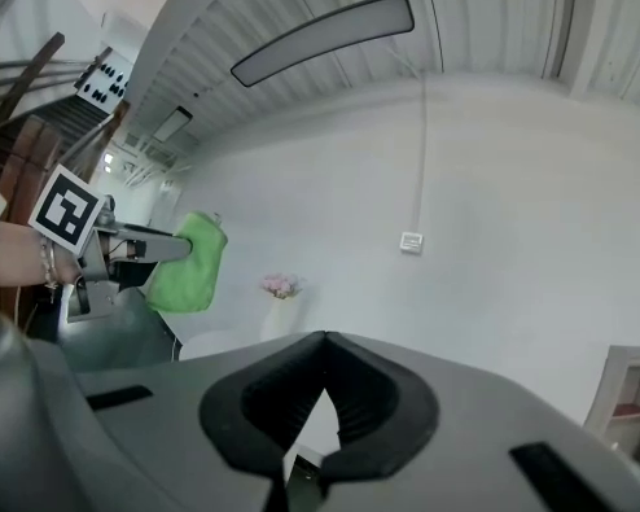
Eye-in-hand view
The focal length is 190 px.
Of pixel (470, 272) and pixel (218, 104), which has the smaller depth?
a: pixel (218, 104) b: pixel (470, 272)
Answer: b
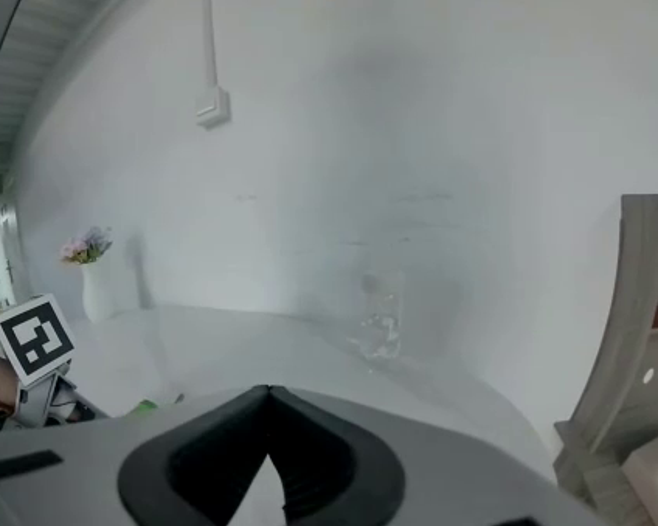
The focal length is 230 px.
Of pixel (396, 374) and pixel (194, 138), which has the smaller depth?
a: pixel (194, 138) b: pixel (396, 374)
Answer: b
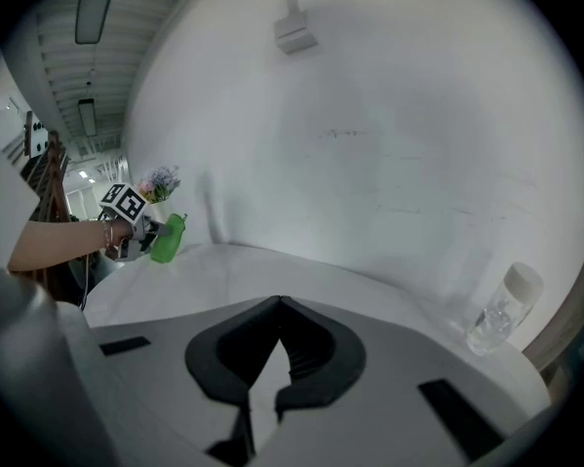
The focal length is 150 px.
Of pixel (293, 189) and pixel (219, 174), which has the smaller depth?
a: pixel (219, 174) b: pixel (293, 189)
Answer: b
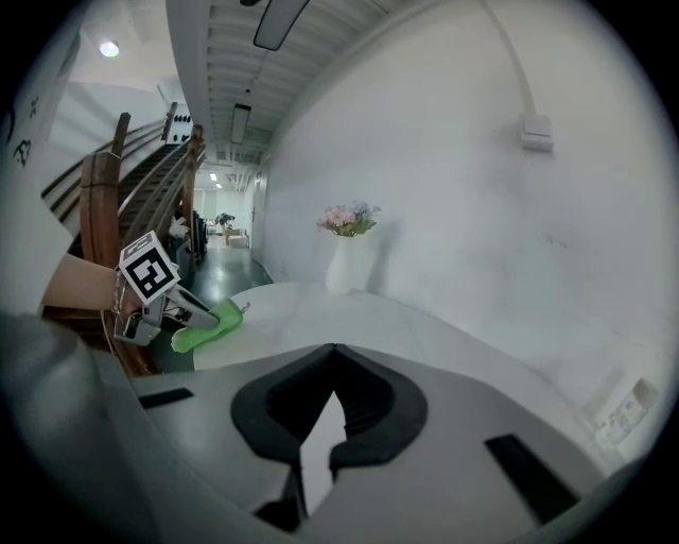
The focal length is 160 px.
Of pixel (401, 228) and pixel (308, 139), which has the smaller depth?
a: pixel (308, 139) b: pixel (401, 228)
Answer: b
